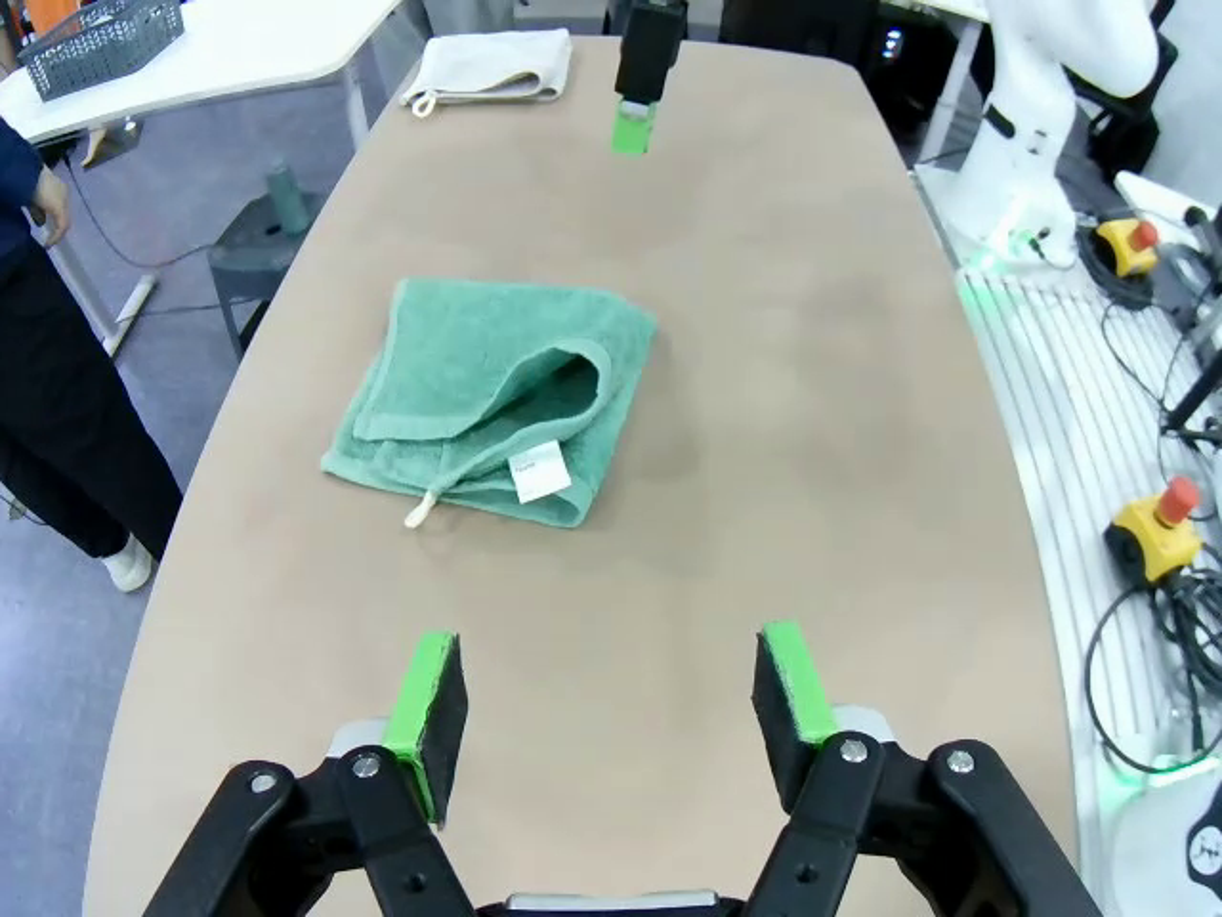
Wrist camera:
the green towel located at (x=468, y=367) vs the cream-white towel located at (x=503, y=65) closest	green towel
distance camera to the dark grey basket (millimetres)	810
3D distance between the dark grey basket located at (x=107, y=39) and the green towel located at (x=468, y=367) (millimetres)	1091
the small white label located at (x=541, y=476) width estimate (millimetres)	32
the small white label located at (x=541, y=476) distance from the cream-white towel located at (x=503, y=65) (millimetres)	587
